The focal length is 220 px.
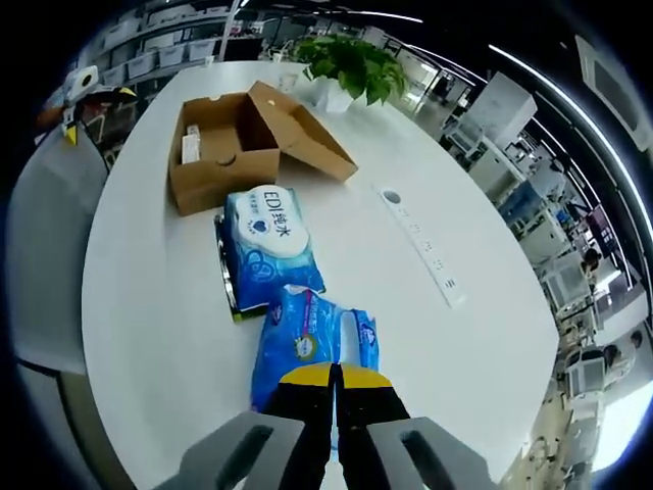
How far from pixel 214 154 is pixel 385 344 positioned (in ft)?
1.464

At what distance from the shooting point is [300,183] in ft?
1.192

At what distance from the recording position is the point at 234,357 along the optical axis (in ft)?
0.650

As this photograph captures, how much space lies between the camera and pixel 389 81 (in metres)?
0.448

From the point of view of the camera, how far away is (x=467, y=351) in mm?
299

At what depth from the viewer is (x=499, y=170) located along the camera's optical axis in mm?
2058

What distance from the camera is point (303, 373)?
92 mm

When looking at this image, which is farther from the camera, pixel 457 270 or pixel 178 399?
pixel 457 270

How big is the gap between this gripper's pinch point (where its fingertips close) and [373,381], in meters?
0.041

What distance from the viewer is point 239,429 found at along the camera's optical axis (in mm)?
49

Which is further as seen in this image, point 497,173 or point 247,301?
point 497,173

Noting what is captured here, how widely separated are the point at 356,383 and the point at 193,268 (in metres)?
0.241

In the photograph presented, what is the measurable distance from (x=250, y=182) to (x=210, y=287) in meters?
0.155

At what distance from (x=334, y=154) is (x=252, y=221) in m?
0.173

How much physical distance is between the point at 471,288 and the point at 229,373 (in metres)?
0.441

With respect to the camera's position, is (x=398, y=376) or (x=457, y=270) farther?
(x=457, y=270)

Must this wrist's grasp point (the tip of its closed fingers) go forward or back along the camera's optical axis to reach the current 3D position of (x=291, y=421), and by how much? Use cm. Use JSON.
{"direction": "back", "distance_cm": 7.0}

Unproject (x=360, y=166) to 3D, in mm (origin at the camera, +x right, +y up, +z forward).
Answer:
(56, 220, 456)

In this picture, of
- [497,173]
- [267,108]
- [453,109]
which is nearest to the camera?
[267,108]

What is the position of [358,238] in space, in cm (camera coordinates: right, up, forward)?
(3.6, 3.9, 34.0)

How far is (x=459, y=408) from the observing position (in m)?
0.240

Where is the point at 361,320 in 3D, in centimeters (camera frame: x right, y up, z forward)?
(2.0, -4.4, 16.3)

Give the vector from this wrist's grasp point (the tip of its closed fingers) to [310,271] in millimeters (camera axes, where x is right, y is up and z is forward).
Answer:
(-38, 47, 97)

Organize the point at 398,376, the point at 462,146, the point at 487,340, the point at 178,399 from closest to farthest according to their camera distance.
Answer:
the point at 178,399, the point at 398,376, the point at 487,340, the point at 462,146

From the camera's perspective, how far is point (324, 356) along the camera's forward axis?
126 mm

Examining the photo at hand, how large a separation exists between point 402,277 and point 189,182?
1.112ft

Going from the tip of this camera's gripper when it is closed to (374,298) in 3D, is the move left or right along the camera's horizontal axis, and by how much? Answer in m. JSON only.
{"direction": "right", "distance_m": 0.043}
